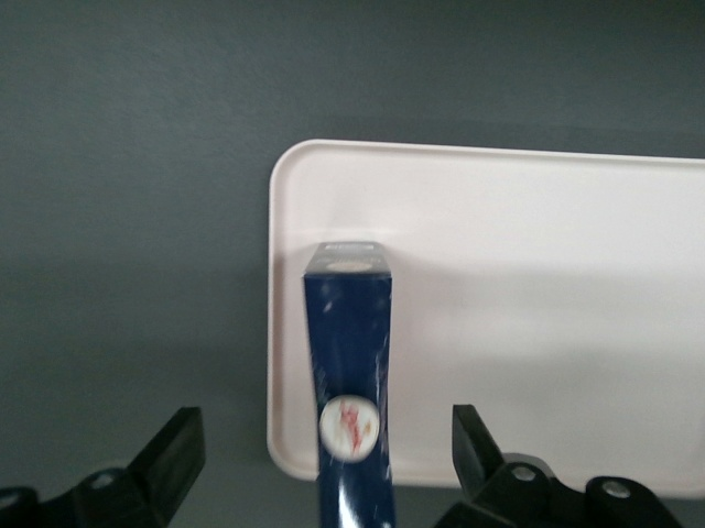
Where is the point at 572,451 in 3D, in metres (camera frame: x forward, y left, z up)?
(0.326, -0.166, -0.140)

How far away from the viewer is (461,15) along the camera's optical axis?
0.268 m

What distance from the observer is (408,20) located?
0.883 ft

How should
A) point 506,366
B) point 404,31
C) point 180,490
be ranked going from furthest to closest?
point 506,366, point 404,31, point 180,490

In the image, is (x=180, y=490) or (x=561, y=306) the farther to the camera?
(x=561, y=306)

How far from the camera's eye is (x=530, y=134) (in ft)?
0.915

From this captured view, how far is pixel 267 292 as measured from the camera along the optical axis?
0.298 m

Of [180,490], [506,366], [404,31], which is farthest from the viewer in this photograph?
[506,366]

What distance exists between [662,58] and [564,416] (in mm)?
254

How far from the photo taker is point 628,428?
1.062 feet

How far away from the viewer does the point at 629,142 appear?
11.04 inches

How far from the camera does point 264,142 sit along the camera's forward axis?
281 mm

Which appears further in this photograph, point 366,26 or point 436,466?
point 436,466

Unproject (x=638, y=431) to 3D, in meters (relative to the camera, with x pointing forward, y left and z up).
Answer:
(0.325, -0.216, -0.124)

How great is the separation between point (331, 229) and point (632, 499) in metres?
0.222

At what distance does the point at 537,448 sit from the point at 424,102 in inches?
10.45

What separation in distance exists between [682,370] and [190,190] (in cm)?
37.8

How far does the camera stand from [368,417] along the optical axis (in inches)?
6.79

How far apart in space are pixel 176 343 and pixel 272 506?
15.0 centimetres

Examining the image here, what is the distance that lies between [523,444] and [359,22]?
32.0 cm

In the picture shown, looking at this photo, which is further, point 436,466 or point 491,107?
point 436,466

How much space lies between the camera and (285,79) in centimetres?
27.5

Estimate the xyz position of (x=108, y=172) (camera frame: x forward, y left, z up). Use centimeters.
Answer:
(28.5, 16.6, 6.6)
